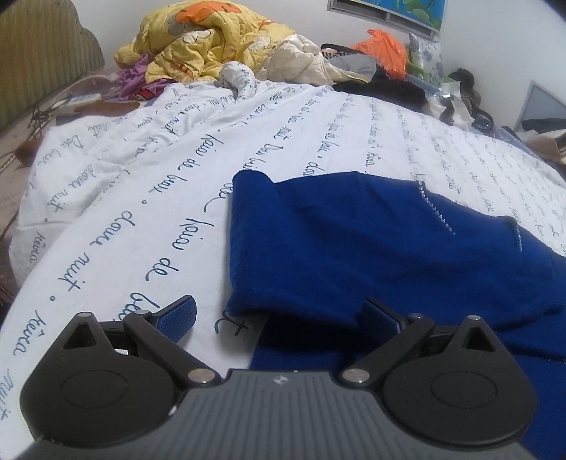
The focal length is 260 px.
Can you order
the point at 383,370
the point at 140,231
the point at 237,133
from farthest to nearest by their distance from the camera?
the point at 237,133
the point at 140,231
the point at 383,370

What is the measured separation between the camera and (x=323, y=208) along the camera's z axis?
0.226 metres

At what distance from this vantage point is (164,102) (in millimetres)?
418

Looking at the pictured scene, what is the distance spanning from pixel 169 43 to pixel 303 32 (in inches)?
61.45

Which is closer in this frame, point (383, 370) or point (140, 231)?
point (383, 370)

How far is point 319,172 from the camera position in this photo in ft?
0.965

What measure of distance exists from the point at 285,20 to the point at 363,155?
6.368ft

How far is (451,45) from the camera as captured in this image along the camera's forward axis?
5.469 ft

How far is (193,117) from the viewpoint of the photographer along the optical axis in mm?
365

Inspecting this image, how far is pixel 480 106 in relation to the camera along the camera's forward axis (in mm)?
1856

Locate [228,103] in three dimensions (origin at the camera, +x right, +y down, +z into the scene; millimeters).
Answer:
(-90, -239, 422)

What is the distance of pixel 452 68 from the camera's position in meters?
1.846

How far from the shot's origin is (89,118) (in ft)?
0.994

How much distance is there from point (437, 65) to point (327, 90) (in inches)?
83.11

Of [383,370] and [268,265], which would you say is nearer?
[383,370]

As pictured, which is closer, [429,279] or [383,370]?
[383,370]

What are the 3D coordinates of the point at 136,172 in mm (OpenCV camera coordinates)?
(-161, -73, 261)

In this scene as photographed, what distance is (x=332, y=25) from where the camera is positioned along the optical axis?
1.574 meters

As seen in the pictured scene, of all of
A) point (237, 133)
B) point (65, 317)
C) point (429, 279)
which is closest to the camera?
point (65, 317)

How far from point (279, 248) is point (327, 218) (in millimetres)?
57

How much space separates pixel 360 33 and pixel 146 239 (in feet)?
7.758

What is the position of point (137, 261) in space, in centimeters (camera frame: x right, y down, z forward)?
(-11.0, 1.9, 18.4)

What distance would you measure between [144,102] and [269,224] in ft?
1.788
